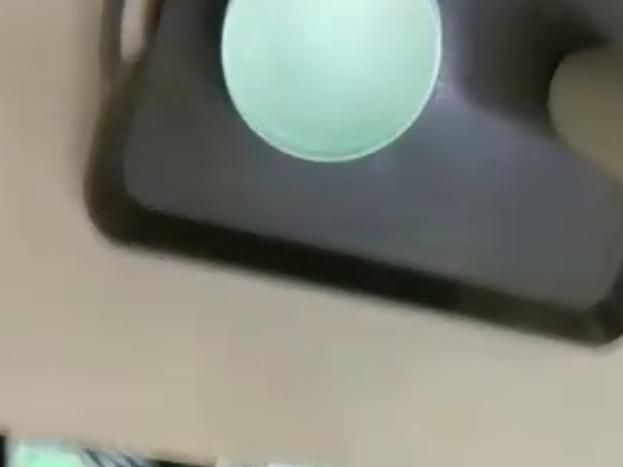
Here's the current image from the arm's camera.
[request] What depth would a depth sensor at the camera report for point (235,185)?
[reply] 18.0 inches
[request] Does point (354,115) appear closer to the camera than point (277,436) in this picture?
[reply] Yes
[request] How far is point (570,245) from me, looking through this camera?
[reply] 20.2 inches
